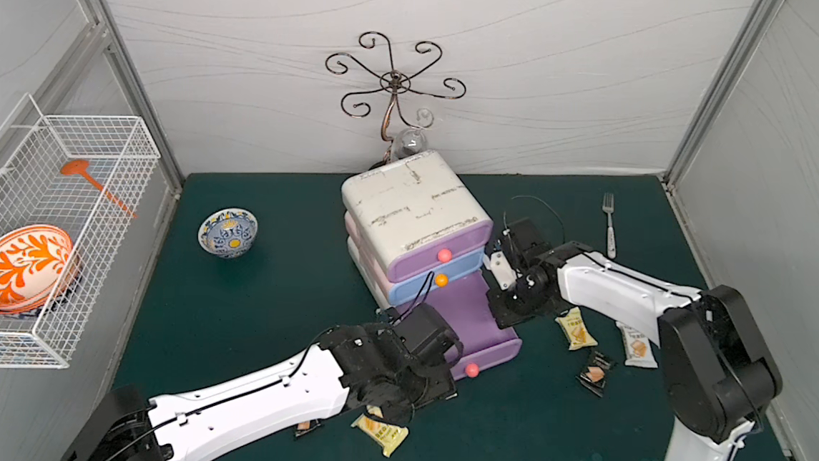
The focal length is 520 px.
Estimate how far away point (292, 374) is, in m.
0.508
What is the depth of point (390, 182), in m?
0.914
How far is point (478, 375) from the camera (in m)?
0.890
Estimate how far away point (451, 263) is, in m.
0.890
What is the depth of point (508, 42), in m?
1.002
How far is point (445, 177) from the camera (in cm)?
93.1
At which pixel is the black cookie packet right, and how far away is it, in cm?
(594, 376), 90.9 cm
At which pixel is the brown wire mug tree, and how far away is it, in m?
(399, 87), 0.943 m
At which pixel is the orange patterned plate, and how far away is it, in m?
(27, 268), 0.652 m
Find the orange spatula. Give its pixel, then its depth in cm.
(77, 166), 79.4 cm
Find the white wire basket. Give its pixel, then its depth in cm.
(35, 227), 64.0 cm
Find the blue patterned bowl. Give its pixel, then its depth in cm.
(227, 233), 110.3 cm
